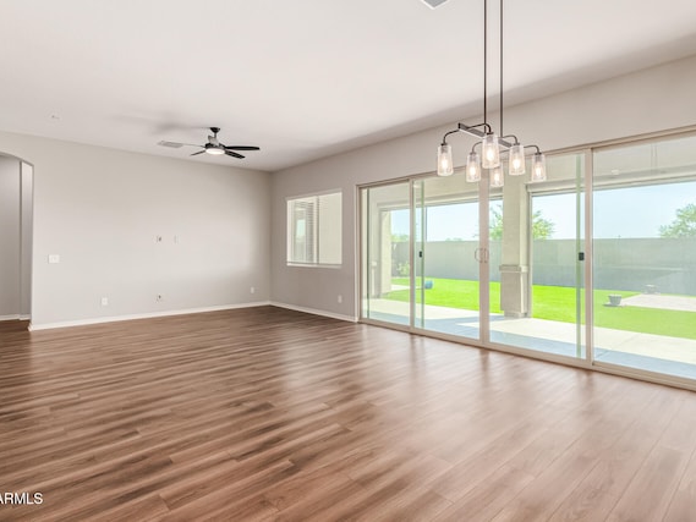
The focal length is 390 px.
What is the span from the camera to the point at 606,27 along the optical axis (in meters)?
3.01

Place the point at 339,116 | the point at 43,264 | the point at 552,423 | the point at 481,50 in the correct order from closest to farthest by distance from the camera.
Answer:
the point at 552,423, the point at 481,50, the point at 339,116, the point at 43,264

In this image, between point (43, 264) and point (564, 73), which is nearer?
point (564, 73)

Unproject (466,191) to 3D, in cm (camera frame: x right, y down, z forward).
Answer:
(162, -95, 526)

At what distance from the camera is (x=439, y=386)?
350 centimetres

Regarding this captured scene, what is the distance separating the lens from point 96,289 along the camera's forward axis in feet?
21.6

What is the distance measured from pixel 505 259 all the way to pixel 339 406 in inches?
116

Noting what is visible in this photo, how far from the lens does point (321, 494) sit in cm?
194

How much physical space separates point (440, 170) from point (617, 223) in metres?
2.40

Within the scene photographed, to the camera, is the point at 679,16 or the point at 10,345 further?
the point at 10,345

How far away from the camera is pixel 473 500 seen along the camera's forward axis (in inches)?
75.0

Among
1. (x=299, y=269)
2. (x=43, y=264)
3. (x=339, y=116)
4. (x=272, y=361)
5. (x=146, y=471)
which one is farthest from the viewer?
(x=299, y=269)

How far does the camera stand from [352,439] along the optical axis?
8.25ft

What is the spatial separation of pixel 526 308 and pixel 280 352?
120 inches

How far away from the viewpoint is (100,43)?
324 cm

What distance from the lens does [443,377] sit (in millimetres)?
3775

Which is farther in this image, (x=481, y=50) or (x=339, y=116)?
(x=339, y=116)

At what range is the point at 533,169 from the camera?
9.20ft

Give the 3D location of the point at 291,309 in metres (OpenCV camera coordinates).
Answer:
(-1.18, 1.03, 8.08)

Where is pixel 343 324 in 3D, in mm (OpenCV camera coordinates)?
(-82, 1072, 6496)

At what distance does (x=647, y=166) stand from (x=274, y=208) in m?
6.73

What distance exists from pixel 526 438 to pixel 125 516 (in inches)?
91.6

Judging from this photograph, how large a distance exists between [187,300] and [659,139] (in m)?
7.57
